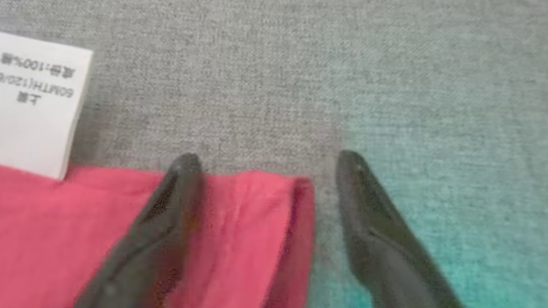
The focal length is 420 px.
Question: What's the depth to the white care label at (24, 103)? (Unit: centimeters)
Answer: 9.6 cm

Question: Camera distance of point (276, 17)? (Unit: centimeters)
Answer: 12.2 cm

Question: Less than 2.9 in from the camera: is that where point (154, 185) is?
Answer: Nope

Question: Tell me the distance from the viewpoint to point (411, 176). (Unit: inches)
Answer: 4.1 in

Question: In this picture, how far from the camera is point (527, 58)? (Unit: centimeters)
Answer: 11.9 cm

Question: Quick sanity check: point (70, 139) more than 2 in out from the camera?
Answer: Yep

